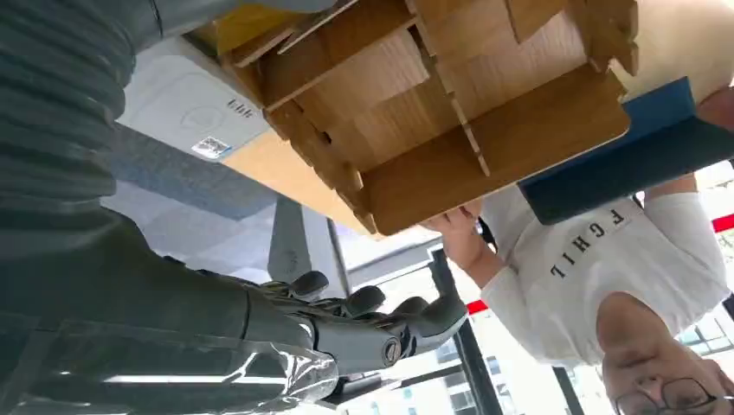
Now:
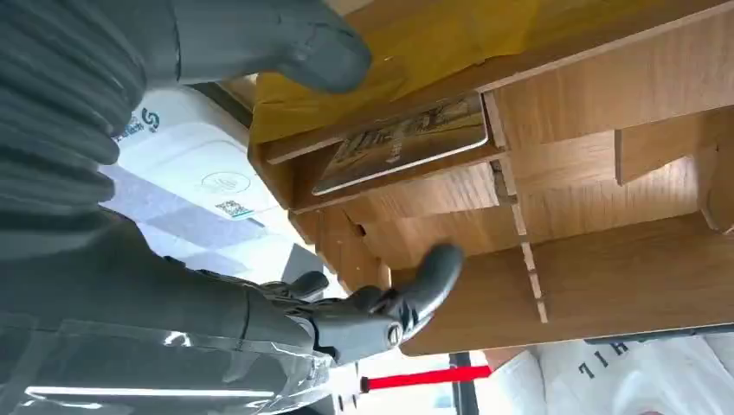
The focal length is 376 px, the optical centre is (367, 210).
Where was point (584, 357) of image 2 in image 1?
[555, 259]
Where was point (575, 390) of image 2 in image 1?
[550, 290]
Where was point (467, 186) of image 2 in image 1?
[401, 65]
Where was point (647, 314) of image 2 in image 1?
[561, 147]
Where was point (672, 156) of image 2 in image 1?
[553, 11]
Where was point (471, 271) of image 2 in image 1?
[425, 154]
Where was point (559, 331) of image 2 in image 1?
[500, 180]
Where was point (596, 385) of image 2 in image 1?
[569, 281]
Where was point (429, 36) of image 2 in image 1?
out of view
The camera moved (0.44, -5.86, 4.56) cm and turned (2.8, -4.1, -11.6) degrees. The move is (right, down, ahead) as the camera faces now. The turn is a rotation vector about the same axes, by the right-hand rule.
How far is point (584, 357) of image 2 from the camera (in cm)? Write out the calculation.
Match in image 1: (555, 259)
Lens distortion: small
With the camera's turn undone = (555, 259) rotated by (-2.8, 4.1, 11.6) degrees = (575, 322)
Disparity in y = 322 − 357 = -35 px
Pixels from centre = 322 − 210 = 112 px
Depth = (focal length × move down − pixels from centre × move ahead) ÷ disparity = (376 × (-5.86) − 112 × 4.56) ÷ (-35) = (-2203.36 − 510.72) ÷ (-35) = -2714.08 ÷ (-35) = 77.5 cm
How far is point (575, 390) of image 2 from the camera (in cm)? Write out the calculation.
Match in image 1: (550, 290)
Lens distortion: small
With the camera's turn undone = (550, 290) rotated by (-2.8, 4.1, 11.6) degrees = (564, 353)
Disparity in y = 353 − 390 = -37 px
Pixels from centre = 353 − 210 = 143 px
Depth = (focal length × move down − pixels from centre × move ahead) ÷ disparity = (376 × (-5.86) − 143 × 4.56) ÷ (-37) = (-2203.36 − 652.08) ÷ (-37) = -2855.44 ÷ (-37) = 77.2 cm
